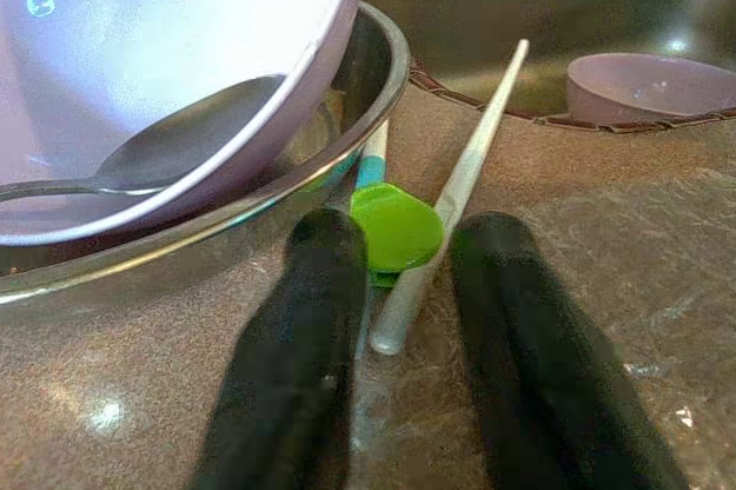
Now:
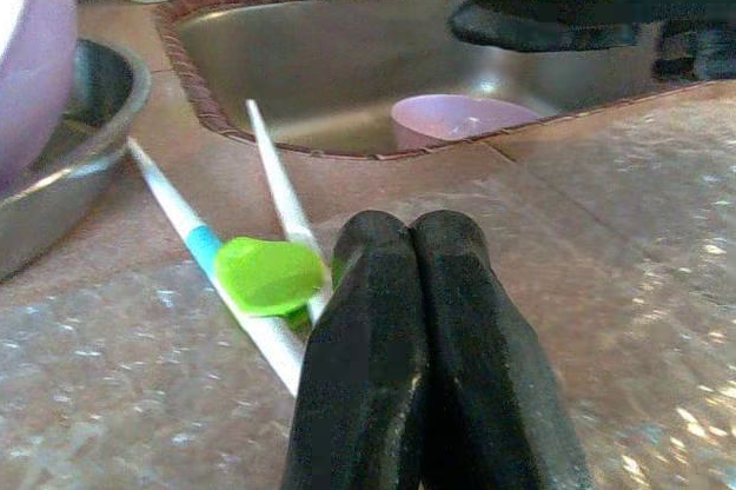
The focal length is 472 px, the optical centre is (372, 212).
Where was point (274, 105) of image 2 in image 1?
[437, 59]
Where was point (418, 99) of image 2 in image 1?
[595, 57]
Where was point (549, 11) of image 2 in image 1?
out of view
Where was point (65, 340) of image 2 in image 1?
hidden
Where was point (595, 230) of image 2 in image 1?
out of view
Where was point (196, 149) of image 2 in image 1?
[409, 107]
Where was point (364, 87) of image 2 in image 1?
[532, 42]
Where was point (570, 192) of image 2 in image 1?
out of view
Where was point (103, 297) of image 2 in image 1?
hidden
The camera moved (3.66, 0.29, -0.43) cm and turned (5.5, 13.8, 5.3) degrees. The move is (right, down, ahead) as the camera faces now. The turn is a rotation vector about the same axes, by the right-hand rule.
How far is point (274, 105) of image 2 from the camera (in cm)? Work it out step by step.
Same point in image 1: (437, 59)
Lens distortion: small
Corrected for the turn = (437, 59) rotated by (-5.5, -13.8, -5.3) degrees = (311, 108)
Parallax in x = 311 - 274 = 37 px
Pixels from centre = 311 - 372 = -61 px
Depth = (focal length * move right - pixels from centre * move ahead) / parallax = (472 * 3.66 - (-61) * (-0.43)) / 37 = (1727.52 - 26.23) / 37 = 1701.29 / 37 = 46.0 cm
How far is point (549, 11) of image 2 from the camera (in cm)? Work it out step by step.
Same point in image 1: out of view, so can't triangulate
Depth by eye: about 12.2 cm
